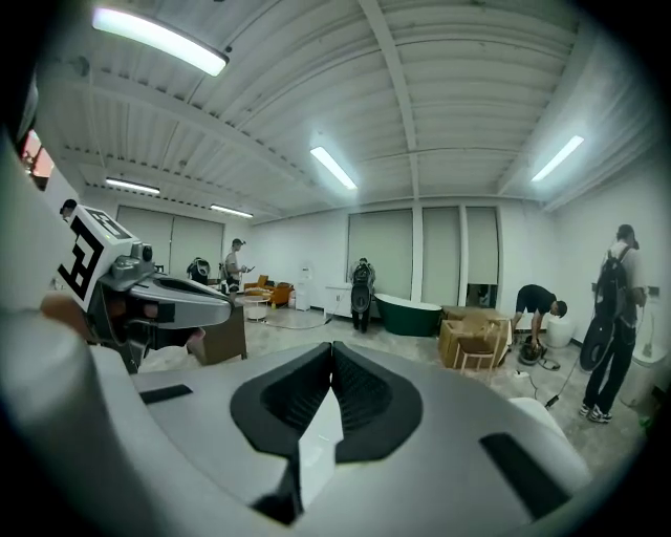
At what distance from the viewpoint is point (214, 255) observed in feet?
16.707

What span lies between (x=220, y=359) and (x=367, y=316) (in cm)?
236.7

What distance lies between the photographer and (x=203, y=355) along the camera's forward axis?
118.8 cm

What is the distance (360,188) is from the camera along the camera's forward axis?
3.288 m

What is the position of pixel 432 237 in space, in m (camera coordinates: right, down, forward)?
(2.072, -0.619, 3.055)

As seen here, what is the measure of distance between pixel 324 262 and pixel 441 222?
2981mm

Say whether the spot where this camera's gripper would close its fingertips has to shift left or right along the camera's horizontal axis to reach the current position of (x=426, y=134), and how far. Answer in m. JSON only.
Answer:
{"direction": "right", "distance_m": 1.179}

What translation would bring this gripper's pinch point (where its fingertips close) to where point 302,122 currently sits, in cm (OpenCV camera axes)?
(-39.3, -181.7, 141.8)

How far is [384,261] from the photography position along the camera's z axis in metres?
3.585

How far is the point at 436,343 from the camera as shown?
225.3 centimetres

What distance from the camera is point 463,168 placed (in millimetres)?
1965

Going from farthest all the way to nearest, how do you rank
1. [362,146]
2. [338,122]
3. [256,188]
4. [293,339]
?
[256,188] → [293,339] → [362,146] → [338,122]

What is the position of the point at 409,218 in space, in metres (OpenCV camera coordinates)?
(1.667, -1.078, 3.306)

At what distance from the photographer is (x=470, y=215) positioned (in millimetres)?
2632

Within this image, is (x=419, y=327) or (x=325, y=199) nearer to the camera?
(x=419, y=327)

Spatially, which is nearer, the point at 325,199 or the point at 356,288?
the point at 356,288

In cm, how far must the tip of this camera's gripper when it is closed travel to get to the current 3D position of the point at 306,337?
281.9

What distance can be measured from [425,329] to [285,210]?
485.8 cm

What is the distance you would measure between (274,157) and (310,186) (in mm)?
995

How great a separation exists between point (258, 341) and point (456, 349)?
283.9cm

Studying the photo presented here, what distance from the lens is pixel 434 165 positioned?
209.6cm

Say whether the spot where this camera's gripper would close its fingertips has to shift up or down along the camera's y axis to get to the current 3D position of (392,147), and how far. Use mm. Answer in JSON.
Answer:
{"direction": "up", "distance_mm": 1767}

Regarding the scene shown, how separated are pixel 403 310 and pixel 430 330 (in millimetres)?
690

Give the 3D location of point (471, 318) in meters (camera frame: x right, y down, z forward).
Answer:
(1.996, 0.760, 1.852)

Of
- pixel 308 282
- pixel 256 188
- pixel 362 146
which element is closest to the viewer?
pixel 362 146

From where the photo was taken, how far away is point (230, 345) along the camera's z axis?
1422 mm

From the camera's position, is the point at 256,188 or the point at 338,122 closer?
the point at 338,122
